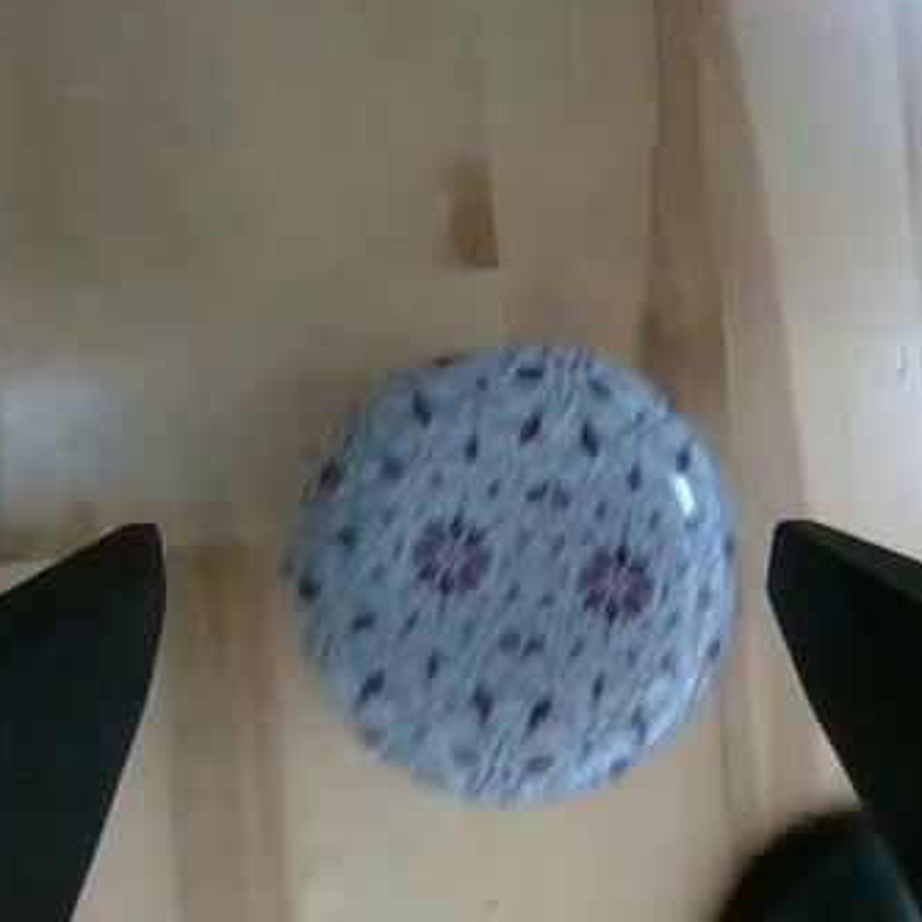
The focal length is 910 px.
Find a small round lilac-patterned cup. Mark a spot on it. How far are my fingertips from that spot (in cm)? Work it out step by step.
Where the fingertips would meet: at (492, 575), depth ≈ 10.9 cm
Small round lilac-patterned cup: at (510, 557), depth ≈ 11.5 cm
Ahead = object depth − fingertip depth = 11.5 − 10.9 = 0.6 cm
Right of the fingertips ≈ 0.3 cm
Down from the fingertips ≈ -0.1 cm
Distance = √(ahead² + right² + down²) = √(0.6² + 0.3² + (-0.1)²) = 0.7 cm
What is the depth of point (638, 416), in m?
0.118
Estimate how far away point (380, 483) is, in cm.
11.4
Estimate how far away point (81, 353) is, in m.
0.148
